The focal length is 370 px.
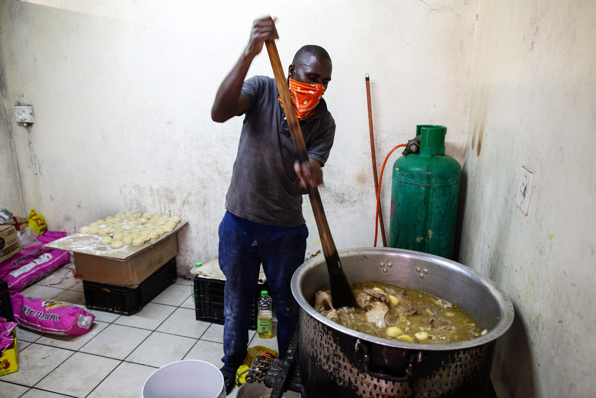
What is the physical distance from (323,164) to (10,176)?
3391mm

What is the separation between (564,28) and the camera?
40.9 inches

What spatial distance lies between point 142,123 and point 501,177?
2798mm

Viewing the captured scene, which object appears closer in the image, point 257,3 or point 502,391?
point 502,391

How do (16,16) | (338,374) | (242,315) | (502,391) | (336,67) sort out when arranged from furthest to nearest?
1. (16,16)
2. (336,67)
3. (242,315)
4. (502,391)
5. (338,374)

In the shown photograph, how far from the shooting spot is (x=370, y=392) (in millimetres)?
1058

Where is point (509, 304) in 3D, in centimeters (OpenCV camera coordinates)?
(67, 33, 118)

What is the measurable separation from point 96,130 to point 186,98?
3.22 feet

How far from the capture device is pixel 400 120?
2.63m

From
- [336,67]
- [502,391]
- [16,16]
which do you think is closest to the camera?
[502,391]

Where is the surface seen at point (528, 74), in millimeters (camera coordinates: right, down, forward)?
(811, -437, 1303)

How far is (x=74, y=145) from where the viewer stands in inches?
135

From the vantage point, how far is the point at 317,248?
3.03 m

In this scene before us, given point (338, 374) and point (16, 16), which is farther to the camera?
point (16, 16)

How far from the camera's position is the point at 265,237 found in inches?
77.5

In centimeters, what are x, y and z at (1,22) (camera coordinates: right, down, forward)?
(-266, -158, 332)

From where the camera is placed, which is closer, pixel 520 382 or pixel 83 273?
pixel 520 382

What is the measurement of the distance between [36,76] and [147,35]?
1.25 m

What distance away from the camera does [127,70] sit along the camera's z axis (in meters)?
3.11

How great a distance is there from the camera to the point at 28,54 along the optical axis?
3.33 m

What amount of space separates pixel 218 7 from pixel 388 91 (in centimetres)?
142

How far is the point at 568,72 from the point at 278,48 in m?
2.05

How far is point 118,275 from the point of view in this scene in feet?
9.20
